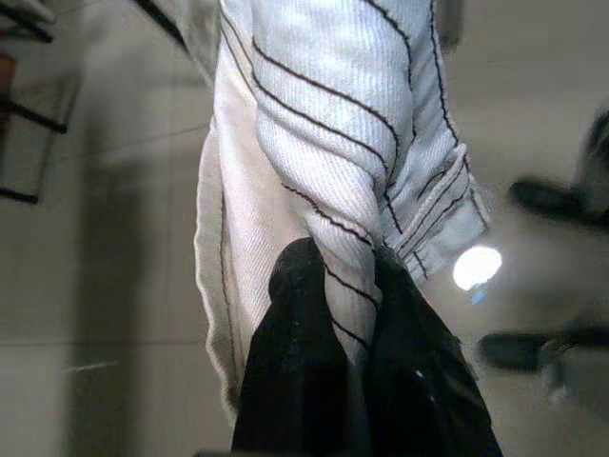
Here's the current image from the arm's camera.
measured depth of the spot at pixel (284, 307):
63 mm
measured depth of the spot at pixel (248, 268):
103 mm
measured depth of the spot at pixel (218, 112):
126 mm
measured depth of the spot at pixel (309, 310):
62 mm
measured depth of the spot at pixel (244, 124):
120 mm
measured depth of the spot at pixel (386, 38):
66 mm
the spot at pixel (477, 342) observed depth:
764 mm
